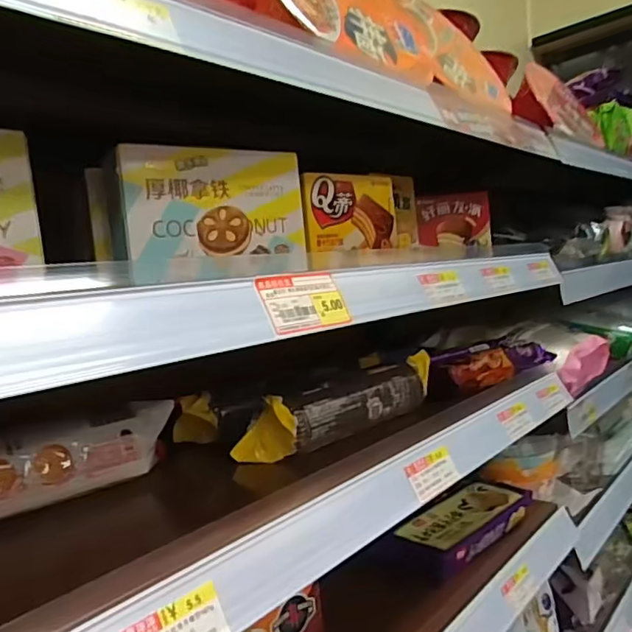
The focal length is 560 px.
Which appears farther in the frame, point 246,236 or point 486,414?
point 486,414

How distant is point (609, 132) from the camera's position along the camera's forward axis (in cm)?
103.0

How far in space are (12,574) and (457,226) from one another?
560 mm

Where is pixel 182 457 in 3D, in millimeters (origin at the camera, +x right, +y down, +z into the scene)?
(-125, 133, 521)

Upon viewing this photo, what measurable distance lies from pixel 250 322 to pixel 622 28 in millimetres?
1495

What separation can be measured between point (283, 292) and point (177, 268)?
0.269ft

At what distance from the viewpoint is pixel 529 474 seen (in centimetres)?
77.4

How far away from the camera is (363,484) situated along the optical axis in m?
0.407

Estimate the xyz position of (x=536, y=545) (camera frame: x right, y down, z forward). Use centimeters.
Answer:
(25.3, 26.3, 63.7)

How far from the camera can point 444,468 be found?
46.9 cm

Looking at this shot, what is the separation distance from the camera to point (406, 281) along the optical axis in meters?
0.451

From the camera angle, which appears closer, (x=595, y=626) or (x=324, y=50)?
(x=324, y=50)

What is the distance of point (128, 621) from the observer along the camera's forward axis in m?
0.265

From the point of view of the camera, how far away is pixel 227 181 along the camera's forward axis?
1.292 ft

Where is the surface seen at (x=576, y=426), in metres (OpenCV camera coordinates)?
(0.340, 0.144, 0.727)

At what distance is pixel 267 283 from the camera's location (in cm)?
33.5

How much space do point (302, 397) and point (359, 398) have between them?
54 mm

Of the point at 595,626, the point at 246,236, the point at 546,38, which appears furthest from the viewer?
the point at 546,38

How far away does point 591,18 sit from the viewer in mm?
1322

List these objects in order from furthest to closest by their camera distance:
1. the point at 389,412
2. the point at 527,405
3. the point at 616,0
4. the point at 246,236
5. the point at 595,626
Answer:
the point at 616,0, the point at 595,626, the point at 527,405, the point at 389,412, the point at 246,236

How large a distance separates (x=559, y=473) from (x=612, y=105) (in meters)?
0.688

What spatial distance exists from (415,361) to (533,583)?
0.899 feet

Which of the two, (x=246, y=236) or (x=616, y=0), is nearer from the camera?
(x=246, y=236)
